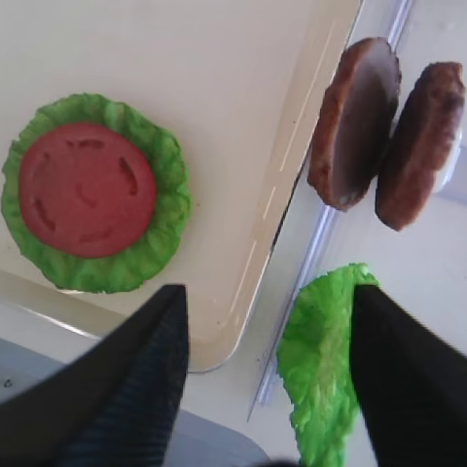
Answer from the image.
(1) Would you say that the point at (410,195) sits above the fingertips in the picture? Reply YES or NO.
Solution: YES
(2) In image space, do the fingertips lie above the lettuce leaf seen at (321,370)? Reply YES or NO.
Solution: YES
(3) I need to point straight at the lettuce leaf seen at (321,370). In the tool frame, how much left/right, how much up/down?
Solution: right 3.1 cm, then down 11.8 cm
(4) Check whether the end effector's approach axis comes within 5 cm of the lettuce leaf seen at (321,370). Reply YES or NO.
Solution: NO
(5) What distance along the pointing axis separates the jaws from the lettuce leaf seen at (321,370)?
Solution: 12.3 cm
